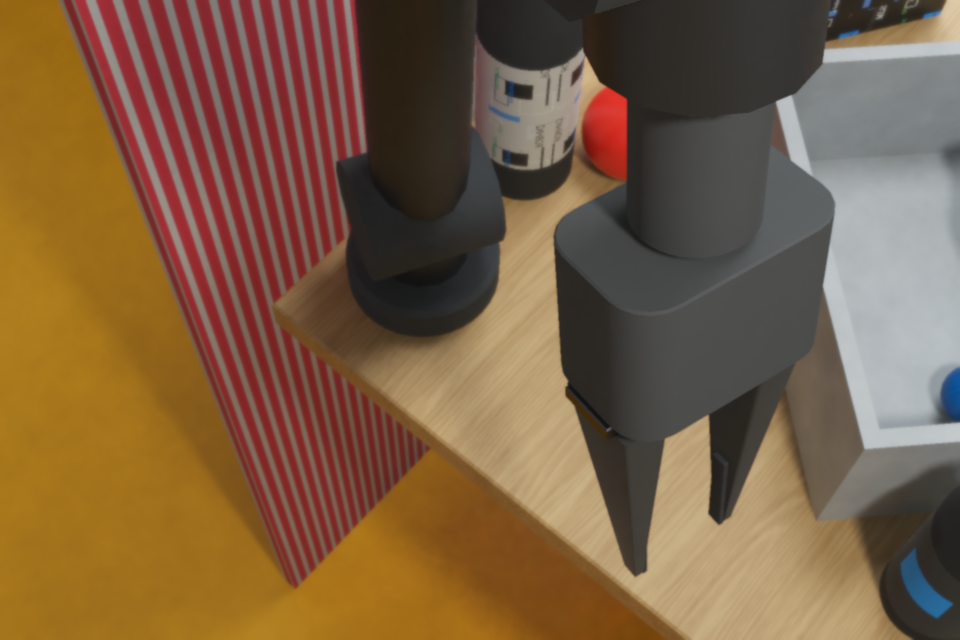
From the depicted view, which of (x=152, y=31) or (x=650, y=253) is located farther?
(x=152, y=31)

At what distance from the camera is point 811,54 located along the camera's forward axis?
12.93 inches

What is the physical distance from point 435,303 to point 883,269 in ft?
1.10

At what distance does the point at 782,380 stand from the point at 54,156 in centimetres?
181.1

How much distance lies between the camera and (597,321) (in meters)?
0.39

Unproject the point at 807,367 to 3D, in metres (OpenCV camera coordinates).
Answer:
(0.216, 0.031, 0.849)

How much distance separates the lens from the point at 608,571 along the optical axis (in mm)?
837

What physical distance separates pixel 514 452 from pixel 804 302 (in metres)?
0.48

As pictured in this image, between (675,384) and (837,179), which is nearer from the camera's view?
(675,384)

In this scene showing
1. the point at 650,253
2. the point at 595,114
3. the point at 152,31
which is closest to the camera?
the point at 650,253

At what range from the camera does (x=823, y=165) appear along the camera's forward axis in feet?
3.26

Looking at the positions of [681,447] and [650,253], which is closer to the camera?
[650,253]

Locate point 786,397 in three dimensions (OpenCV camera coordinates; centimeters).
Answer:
(21.4, 5.4, 89.9)

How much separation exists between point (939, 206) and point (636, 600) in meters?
0.39

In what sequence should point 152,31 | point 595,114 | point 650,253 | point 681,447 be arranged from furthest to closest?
point 595,114
point 681,447
point 152,31
point 650,253

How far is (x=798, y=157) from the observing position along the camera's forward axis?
852 mm

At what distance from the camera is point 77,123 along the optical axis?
209.9cm

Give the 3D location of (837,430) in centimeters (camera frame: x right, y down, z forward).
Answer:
(22.2, 6.8, 79.7)

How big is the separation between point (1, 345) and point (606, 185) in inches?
48.16

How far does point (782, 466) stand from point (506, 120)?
304 millimetres

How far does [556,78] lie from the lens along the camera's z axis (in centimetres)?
85.9

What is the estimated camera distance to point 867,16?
1044mm

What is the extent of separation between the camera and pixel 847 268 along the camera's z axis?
948 mm
